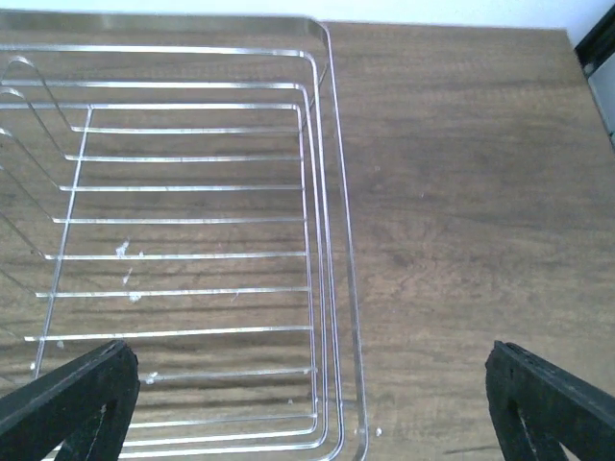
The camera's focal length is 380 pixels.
### Can you tell how far the spot at pixel x=334, y=388 is from the camera? In m, please. No need to be exact. Return JSON.
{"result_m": 0.29}

### Is the spot at pixel x=158, y=342 more distant from the camera than 0.5 meters? Return JSON.
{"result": false}

### Along the viewing direction, how far away is the spot at pixel x=449, y=391? In m, please. No need to be exact. Return JSON.
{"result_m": 0.30}

### Camera distance of the spot at pixel x=212, y=19? In m, please. No need to be exact. Return JSON.
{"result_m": 0.43}

